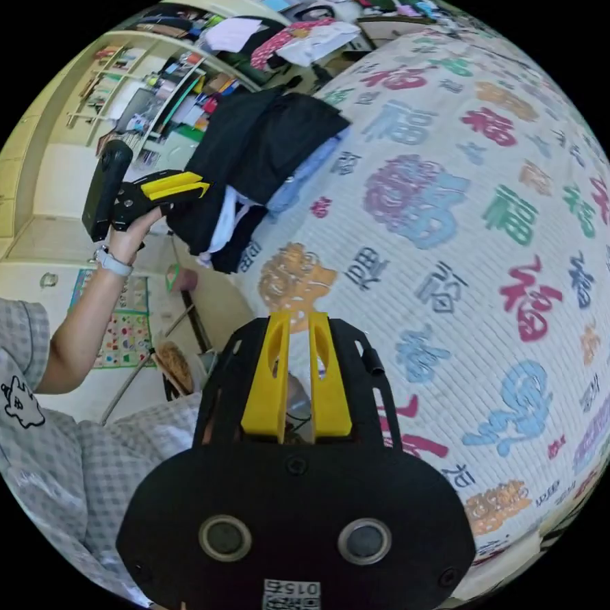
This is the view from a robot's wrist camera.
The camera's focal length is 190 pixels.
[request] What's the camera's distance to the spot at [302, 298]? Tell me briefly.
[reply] From the viewpoint of this photo, the spot at [302, 298] is 26.9 centimeters away.
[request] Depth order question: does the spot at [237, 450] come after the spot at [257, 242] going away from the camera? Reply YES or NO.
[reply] NO
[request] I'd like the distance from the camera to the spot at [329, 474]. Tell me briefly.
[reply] Measured from the camera, the spot at [329, 474] is 3.9 centimeters away.
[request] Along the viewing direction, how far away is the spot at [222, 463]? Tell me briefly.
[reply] Along the camera's viewing axis, the spot at [222, 463] is 4.0 centimeters out.
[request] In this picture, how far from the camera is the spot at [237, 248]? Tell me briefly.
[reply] The spot at [237, 248] appears at a camera distance of 33.9 centimeters.
